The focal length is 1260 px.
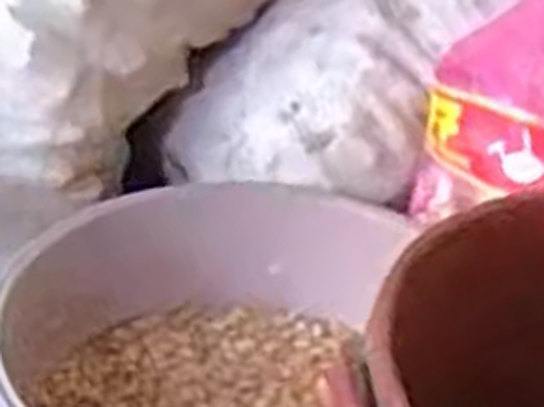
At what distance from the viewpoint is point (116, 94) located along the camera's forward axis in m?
1.435

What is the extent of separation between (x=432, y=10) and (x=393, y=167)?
0.650ft

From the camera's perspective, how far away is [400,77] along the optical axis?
5.028ft

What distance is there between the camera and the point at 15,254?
141.7cm

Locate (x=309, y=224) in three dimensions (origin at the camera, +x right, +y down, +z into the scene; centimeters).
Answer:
(4.3, 2.5, 147.6)

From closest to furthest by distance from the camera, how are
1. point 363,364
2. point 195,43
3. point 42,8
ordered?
point 363,364, point 42,8, point 195,43

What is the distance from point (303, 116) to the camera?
1.532 metres

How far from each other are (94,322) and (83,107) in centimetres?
26.0

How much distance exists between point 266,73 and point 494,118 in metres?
0.282

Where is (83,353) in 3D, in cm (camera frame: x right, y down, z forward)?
(-21.7, 17.3, 143.2)

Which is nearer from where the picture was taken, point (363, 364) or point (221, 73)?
point (363, 364)

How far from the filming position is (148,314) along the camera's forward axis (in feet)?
4.867

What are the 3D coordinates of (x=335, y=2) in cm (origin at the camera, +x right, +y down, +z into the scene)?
(7.6, -24.3, 154.3)

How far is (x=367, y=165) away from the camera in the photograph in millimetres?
1535

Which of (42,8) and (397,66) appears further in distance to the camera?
(397,66)

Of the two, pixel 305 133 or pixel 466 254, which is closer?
pixel 466 254

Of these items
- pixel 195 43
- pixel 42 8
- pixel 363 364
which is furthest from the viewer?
pixel 195 43

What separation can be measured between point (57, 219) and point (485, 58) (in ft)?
1.712

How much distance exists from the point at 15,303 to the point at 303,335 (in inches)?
13.66

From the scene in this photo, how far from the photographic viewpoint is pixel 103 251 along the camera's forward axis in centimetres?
144.3

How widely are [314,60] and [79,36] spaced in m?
0.320

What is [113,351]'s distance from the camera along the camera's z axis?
1.441 metres

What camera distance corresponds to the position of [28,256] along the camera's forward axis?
1.430m
